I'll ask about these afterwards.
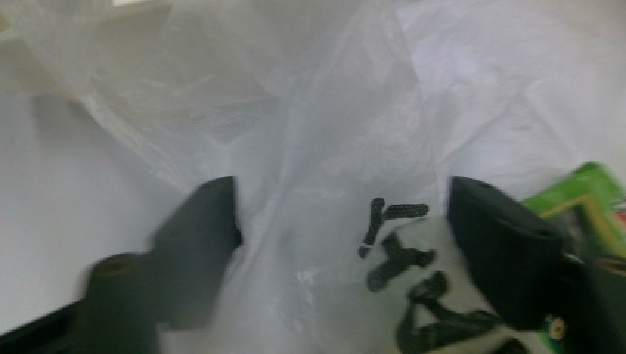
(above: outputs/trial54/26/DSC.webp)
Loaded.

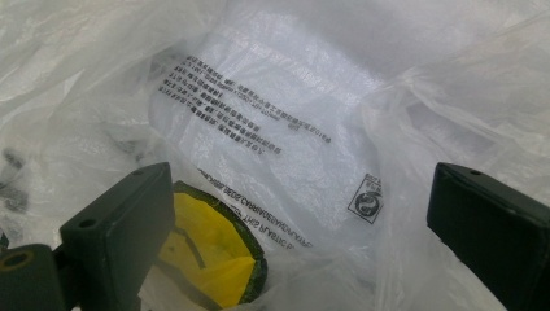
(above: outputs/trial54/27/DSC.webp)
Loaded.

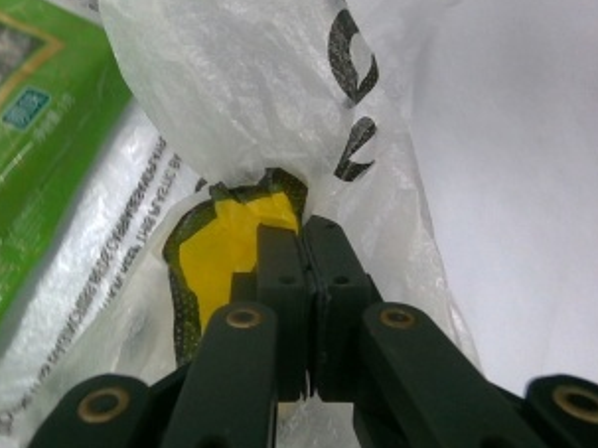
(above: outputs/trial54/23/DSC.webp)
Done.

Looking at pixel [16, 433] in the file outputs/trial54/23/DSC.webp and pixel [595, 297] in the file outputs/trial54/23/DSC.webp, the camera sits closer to pixel [16, 433] in the file outputs/trial54/23/DSC.webp.
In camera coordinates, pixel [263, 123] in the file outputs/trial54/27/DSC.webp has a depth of 0.152 m.
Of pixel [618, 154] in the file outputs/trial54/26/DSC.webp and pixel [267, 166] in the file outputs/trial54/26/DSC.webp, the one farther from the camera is pixel [618, 154] in the file outputs/trial54/26/DSC.webp.
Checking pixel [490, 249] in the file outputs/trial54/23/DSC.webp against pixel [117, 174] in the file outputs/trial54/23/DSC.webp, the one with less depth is pixel [117, 174] in the file outputs/trial54/23/DSC.webp.
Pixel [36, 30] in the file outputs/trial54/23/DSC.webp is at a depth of 0.116 m.
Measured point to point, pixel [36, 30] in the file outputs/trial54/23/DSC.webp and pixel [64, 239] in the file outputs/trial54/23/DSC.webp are 0.062 m apart.
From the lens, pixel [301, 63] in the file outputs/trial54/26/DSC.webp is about 0.189 m away.
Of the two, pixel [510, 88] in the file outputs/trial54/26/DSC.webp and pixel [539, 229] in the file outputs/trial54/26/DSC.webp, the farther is pixel [510, 88] in the file outputs/trial54/26/DSC.webp.
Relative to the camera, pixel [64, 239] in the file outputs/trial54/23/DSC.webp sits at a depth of 0.113 m.
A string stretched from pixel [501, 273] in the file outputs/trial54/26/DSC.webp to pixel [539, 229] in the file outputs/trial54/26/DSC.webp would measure 0.015 m.
